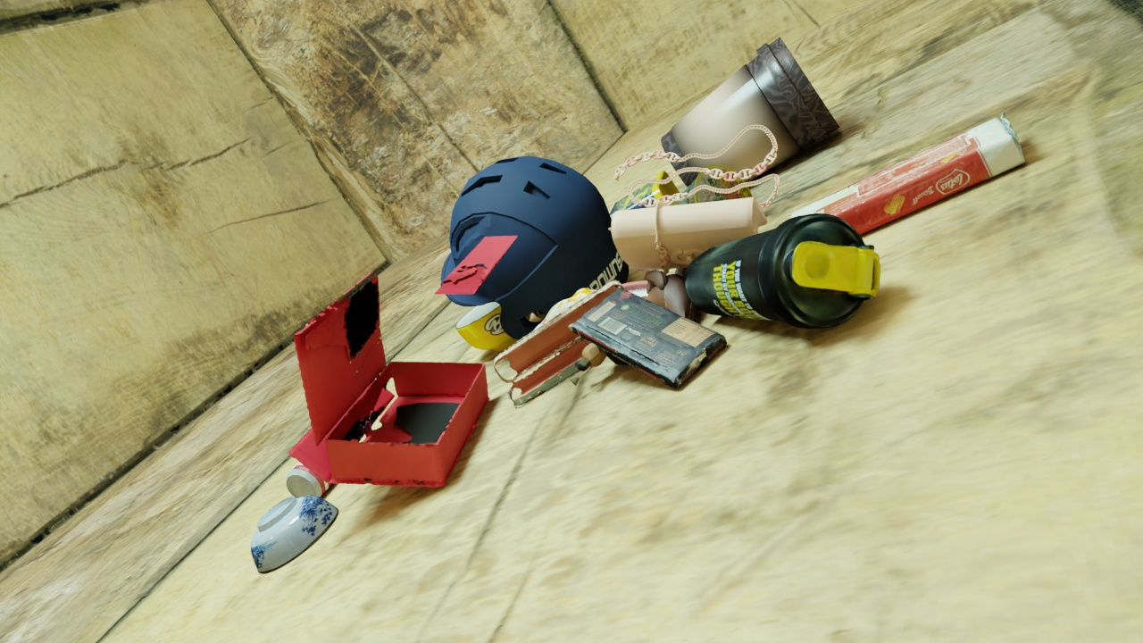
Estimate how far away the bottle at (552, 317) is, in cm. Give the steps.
Edge pixels: (520, 340), (595, 291)
True size parallel to the image plane ~ 11.1 cm
Size in pixels = sqrt((595 - 520)**2 + (340 - 291)**2) = 90 px
Focal length ~ 820 px
Distance = focal length * true size / size in pixels = 820 * 11.1 / 90 = 101.1 cm
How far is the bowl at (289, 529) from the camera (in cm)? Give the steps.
Edge pixels: (256, 567), (336, 507)
True size parallel to the image plane ~ 12.0 cm
Size in pixels = sqrt((336 - 256)**2 + (567 - 507)**2) = 100 px
Distance = focal length * true size / size in pixels = 820 * 12.0 / 100 = 98.4 cm
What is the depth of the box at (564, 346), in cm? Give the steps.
Edge pixels: (618, 282), (516, 406)
True size parallel to the image plane ~ 18.9 cm
Size in pixels = sqrt((618 - 516)**2 + (406 - 282)**2) = 161 px
Distance = focal length * true size / size in pixels = 820 * 18.9 / 161 = 96.3 cm
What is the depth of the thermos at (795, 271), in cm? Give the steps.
Edge pixels: (685, 271), (880, 270)
True size parallel to the image plane ~ 17.6 cm
Size in pixels = sqrt((880 - 685)**2 + (271 - 270)**2) = 195 px
Distance = focal length * true size / size in pixels = 820 * 17.6 / 195 = 74.0 cm
